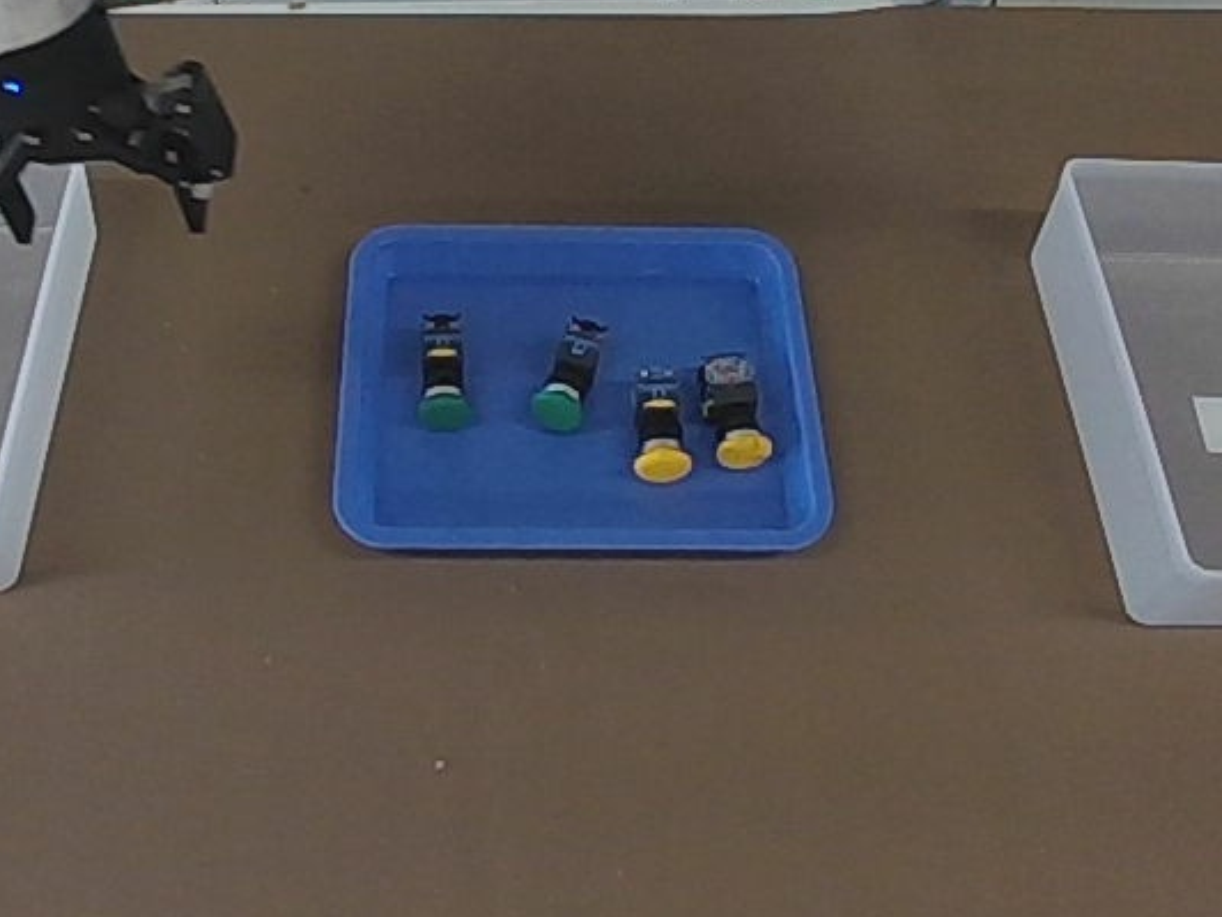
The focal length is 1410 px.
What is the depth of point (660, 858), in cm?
83.2
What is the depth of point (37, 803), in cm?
84.3
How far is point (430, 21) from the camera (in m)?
1.241
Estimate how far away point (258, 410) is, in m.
1.005
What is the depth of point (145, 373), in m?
1.021
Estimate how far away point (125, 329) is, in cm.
104.2
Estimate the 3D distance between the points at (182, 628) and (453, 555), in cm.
18.1
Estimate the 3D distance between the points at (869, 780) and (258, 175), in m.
0.635
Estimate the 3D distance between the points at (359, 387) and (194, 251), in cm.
19.2
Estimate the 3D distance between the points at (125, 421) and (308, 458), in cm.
13.4
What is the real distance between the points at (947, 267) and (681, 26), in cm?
32.3
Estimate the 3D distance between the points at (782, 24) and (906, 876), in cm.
71.5
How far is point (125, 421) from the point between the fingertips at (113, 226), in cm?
27.7
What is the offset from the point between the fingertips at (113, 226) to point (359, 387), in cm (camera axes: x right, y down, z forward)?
11.0, 10.4, 23.5
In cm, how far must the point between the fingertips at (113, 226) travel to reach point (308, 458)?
28.3
